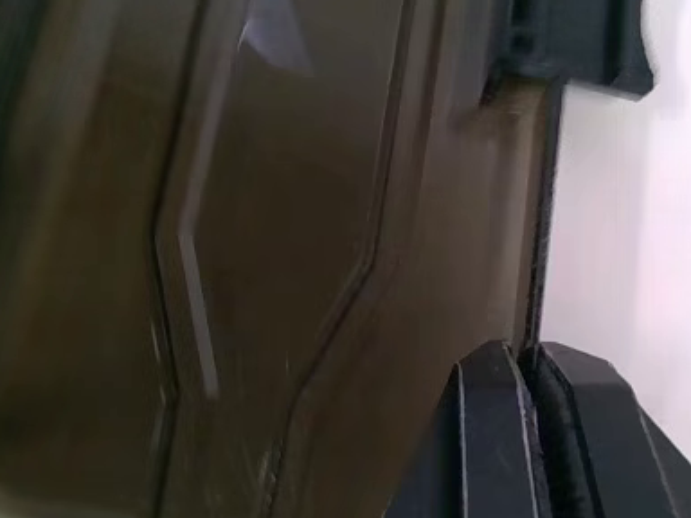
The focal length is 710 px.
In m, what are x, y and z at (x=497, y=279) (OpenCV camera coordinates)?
(0.024, 0.003, 0.109)

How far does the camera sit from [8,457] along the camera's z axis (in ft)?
0.32

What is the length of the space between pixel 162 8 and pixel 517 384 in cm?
8.2

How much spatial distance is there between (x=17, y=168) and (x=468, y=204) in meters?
0.07

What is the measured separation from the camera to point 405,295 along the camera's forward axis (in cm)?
10.5

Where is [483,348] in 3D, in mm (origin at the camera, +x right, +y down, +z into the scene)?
(17, 11, 87)

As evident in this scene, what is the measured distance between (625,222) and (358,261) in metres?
0.05

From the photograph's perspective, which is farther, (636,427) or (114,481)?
(114,481)

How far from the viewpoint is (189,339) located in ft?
0.33

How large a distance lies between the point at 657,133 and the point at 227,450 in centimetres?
9.9

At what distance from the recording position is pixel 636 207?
12.9cm

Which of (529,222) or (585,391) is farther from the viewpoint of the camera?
(529,222)

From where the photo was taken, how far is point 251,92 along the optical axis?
0.12m

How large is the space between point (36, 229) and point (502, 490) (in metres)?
0.08

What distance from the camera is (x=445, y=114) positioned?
116mm

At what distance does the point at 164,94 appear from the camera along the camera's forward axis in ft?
0.37

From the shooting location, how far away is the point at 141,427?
0.10 meters

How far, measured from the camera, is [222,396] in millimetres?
99

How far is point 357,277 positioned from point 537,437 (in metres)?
0.04

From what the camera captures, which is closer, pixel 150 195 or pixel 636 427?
pixel 636 427

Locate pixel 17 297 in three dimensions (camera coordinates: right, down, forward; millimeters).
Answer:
(-45, 6, 103)
